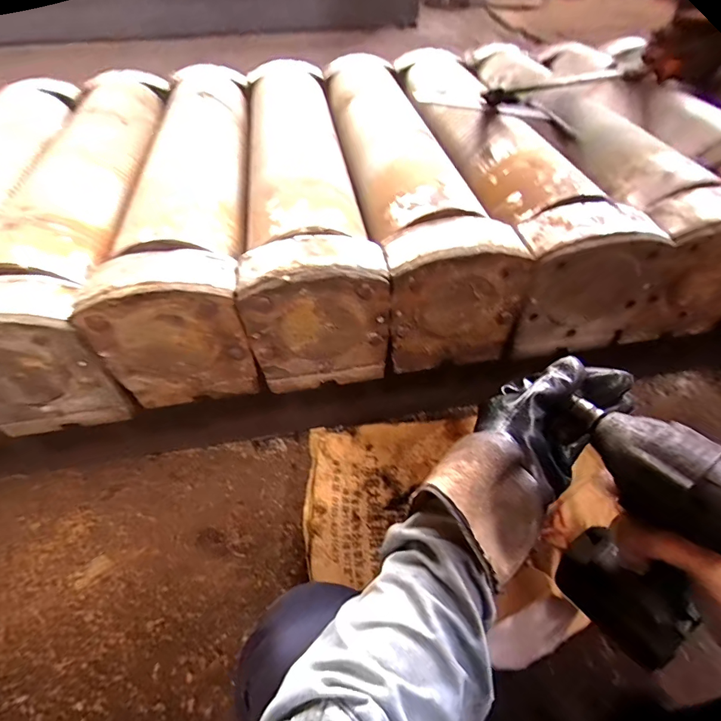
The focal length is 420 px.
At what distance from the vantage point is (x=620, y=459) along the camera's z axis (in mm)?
330

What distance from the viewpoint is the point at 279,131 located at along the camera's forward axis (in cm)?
74.3

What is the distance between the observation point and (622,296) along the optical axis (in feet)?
1.760

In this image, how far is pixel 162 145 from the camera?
0.657 m

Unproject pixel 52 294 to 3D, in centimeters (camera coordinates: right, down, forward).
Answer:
(-32.0, -6.8, 43.3)

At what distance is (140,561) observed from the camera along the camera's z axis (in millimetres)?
799

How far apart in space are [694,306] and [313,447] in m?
0.701

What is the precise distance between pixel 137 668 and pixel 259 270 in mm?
706

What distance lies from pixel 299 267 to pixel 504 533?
300 mm

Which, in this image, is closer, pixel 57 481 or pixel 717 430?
pixel 57 481

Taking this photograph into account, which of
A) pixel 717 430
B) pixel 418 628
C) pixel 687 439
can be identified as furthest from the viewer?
pixel 717 430

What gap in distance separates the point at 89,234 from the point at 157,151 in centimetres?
21.9

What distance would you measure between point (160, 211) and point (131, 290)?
0.133m

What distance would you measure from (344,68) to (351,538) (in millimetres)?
960

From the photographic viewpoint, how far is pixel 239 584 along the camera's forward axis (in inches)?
30.55

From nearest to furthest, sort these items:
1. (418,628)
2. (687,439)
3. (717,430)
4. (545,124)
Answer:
1. (418,628)
2. (687,439)
3. (545,124)
4. (717,430)

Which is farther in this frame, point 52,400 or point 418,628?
point 52,400

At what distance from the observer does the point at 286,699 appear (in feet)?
0.804

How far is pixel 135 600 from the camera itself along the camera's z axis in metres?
0.755

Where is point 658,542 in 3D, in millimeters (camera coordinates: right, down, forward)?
(236, 144, 328)

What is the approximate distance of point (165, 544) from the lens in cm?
82.4

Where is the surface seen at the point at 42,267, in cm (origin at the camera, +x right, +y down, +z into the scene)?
(-34.6, -10.1, 45.4)

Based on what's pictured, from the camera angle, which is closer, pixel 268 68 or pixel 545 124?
pixel 545 124
